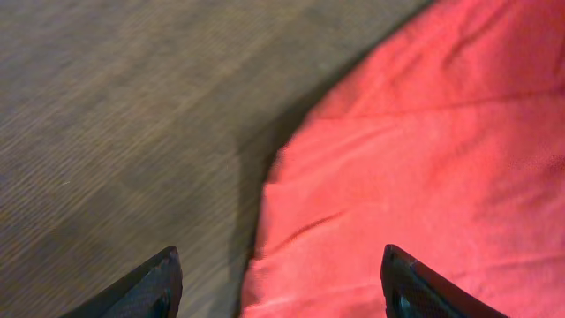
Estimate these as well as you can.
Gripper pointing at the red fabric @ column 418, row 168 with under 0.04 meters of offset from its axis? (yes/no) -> no
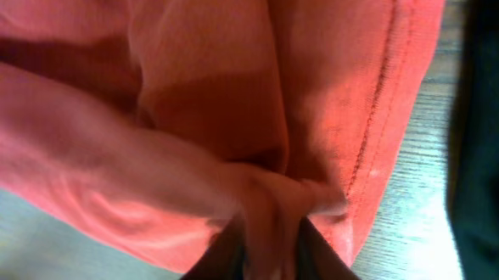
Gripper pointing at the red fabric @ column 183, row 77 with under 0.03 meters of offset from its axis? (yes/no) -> no
